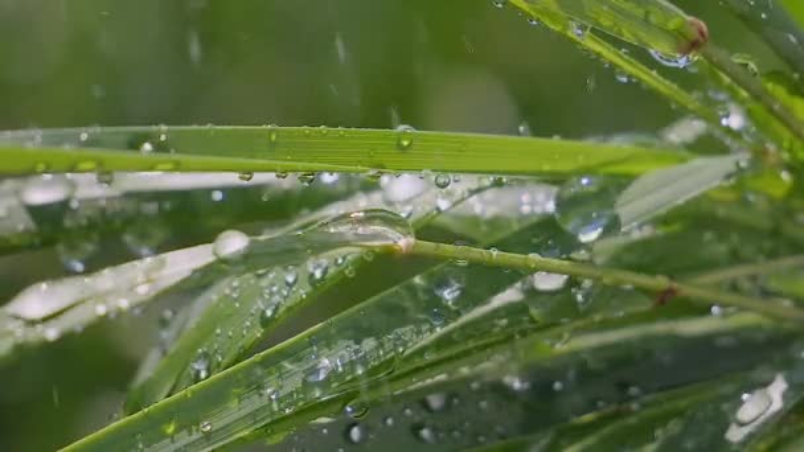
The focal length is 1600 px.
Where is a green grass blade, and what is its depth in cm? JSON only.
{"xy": [278, 296], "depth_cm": 14.2}
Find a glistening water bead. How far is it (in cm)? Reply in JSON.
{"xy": [587, 206], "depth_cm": 14.8}
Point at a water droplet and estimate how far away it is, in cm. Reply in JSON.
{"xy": [372, 229], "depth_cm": 13.3}
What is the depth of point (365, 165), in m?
0.131
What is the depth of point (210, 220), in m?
0.163
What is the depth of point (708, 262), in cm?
15.9
